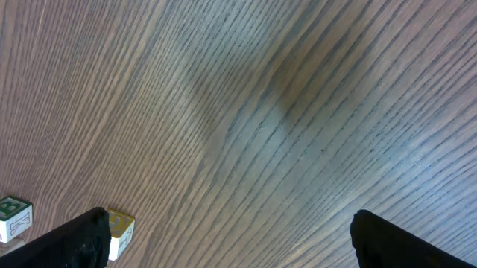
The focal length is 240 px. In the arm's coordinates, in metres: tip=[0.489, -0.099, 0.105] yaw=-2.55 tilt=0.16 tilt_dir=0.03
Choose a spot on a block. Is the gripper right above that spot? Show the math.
Block: at (16, 208)
Going straight down, the gripper lands at: (254, 130)
Gap right in the picture ~ -0.253 m
Gap up in the picture ~ -0.099 m
Picture right, in the arm's axes = (cos(yaw), sin(yaw)) = (cos(-2.55), sin(-2.55)) = (-0.830, -0.558)
Picture up, in the arm's axes = (-sin(yaw), cos(yaw)) = (0.558, -0.830)
Move = gap right * picture right + gap up * picture up = -0.253 * (-0.830, -0.558) + (-0.099) * (0.558, -0.830) = (0.155, 0.223) m
Target = tip + move = (0.489, -0.099) + (0.155, 0.223) = (0.644, 0.124) m
Distance to move = sqrt(0.155**2 + 0.223**2) = 0.272 m
Lined up (within 0.02 m)? 0.272 >= 0.02, so no
